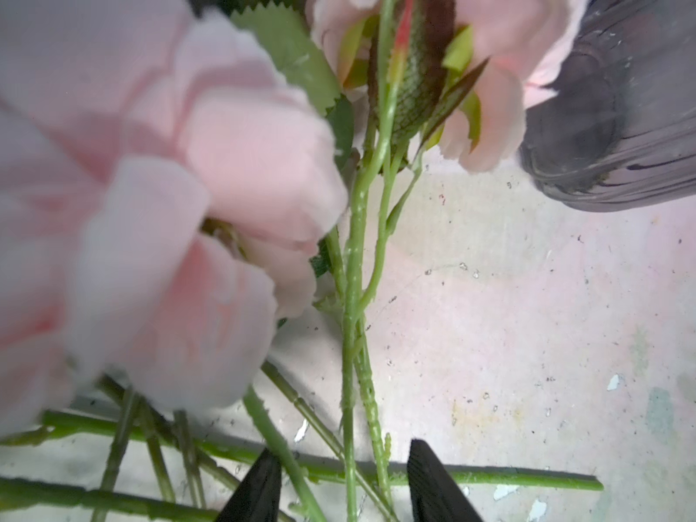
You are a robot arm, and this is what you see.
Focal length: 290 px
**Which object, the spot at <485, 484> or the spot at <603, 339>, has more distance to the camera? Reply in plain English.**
I think the spot at <603, 339>.

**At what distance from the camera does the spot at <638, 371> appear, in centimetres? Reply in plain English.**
It's 20.2 cm away.

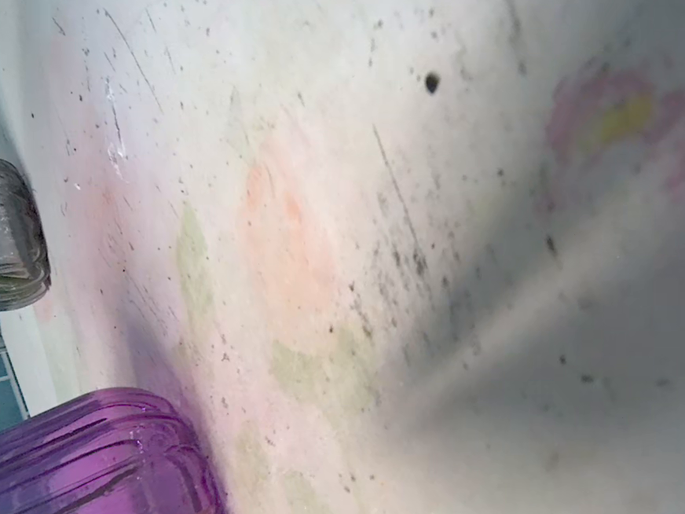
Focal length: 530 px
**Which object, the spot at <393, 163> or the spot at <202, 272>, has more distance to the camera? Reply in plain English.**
I think the spot at <202, 272>.

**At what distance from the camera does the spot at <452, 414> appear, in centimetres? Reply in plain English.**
It's 10.1 cm away.

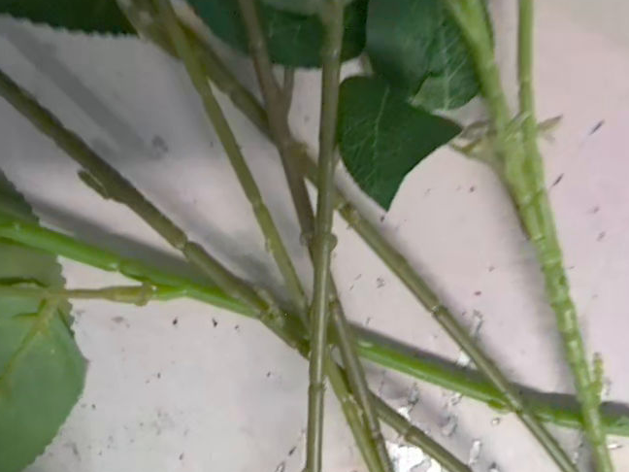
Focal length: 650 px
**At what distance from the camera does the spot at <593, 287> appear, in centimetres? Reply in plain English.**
It's 17.7 cm away.

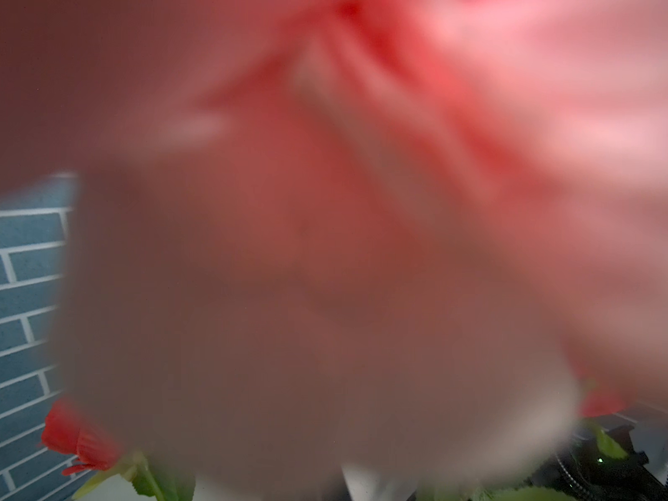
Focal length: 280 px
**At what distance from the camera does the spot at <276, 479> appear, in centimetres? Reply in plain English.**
It's 6.9 cm away.

